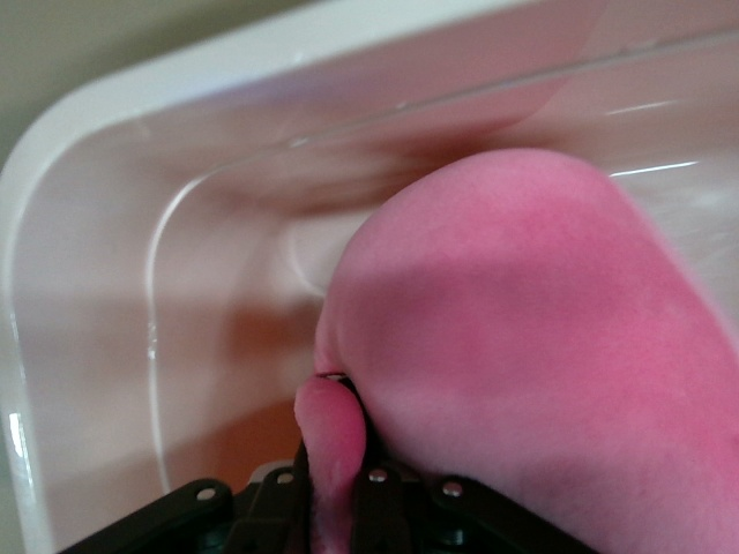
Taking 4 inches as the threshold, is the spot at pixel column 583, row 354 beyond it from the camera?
Yes
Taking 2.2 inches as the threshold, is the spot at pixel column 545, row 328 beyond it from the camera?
Yes
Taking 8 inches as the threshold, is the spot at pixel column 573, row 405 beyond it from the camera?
No
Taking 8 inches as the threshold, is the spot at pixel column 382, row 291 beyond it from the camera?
No
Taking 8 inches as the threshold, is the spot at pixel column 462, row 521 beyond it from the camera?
No
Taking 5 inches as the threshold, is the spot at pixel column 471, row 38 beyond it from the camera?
No
